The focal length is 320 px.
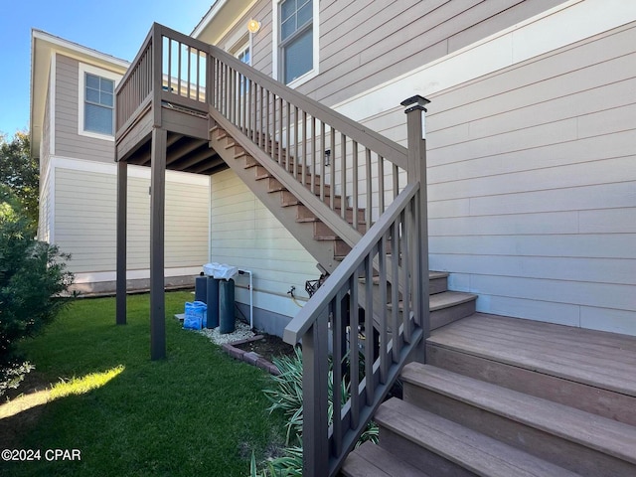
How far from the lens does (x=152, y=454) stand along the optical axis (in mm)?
2146

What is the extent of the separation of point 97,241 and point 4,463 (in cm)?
753

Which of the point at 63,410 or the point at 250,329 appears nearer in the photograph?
the point at 63,410

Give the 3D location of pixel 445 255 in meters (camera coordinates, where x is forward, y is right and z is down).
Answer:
(2.98, 1.17, 0.16)

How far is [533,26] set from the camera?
2.51 meters

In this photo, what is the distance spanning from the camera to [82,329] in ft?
16.9

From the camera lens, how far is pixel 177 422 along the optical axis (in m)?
2.51

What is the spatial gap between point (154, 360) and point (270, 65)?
465cm

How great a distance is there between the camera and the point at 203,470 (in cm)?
201

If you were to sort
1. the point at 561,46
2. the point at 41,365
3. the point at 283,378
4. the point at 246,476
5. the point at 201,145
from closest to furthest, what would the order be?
the point at 246,476, the point at 561,46, the point at 283,378, the point at 41,365, the point at 201,145

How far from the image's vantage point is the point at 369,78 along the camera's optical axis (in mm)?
3740

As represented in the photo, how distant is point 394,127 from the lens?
345 cm

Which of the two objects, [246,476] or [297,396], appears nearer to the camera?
[246,476]

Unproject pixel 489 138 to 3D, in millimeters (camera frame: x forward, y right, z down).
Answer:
(2721, 1435, -836)

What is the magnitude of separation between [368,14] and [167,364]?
4612 mm

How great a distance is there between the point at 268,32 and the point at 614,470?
6.23m

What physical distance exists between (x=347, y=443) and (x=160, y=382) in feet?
7.98

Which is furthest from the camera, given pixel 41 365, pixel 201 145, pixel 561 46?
pixel 201 145

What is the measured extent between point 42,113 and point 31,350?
34.6 ft

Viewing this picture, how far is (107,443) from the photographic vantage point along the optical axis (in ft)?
7.45

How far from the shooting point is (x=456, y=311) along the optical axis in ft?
8.08

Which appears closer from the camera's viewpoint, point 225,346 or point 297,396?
point 297,396

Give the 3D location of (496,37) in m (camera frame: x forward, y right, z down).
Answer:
(2.70, 1.48, -1.67)
